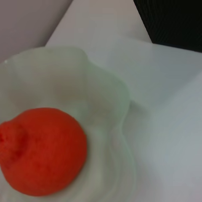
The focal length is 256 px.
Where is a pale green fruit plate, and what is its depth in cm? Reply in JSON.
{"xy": [105, 88], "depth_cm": 23.8}
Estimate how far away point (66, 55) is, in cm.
26.0
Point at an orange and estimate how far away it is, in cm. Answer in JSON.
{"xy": [38, 157], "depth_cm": 21.5}
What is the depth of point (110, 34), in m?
0.32
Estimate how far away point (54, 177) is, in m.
0.22
